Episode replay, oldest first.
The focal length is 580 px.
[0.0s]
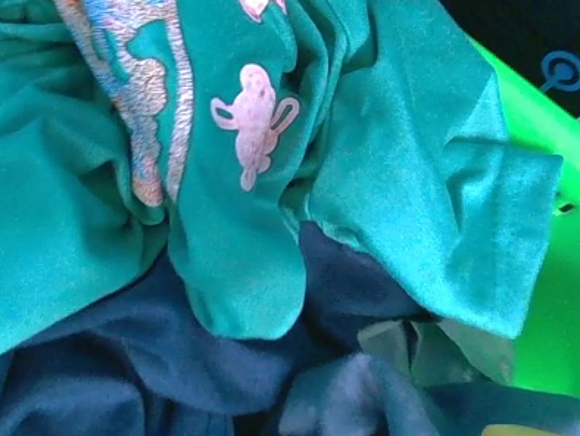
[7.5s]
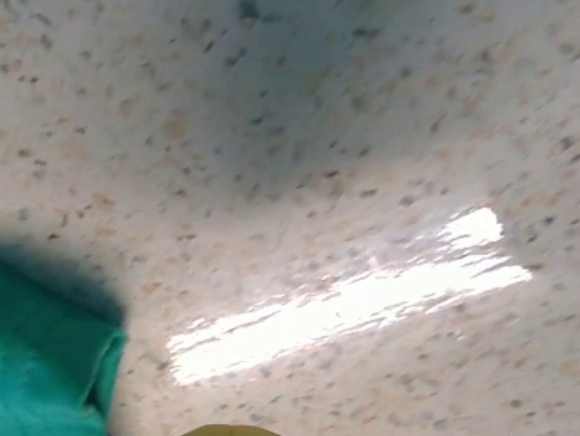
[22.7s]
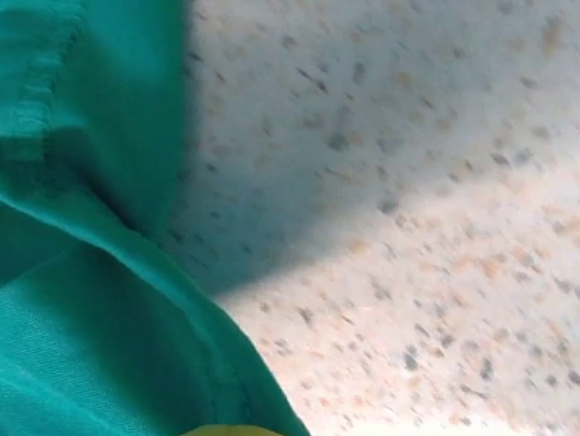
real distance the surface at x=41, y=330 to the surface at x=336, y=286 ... 0.06m
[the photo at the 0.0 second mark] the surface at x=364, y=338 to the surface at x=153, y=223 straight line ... 0.10m
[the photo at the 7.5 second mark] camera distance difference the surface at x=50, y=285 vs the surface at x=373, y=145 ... 0.02m
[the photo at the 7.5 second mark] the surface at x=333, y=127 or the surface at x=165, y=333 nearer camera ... the surface at x=333, y=127
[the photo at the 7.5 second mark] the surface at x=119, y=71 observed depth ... 0.11m
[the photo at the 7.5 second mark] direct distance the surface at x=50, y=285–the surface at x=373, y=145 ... 0.08m
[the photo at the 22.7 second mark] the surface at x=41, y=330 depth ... 0.11m
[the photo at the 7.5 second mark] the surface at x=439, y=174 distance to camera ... 0.11m
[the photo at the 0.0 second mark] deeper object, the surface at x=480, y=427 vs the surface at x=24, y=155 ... the surface at x=480, y=427
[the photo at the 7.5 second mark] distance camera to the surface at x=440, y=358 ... 0.13m
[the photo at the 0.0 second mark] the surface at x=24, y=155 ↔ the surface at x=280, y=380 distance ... 0.10m
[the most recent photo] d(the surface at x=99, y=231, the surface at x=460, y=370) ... 0.08m
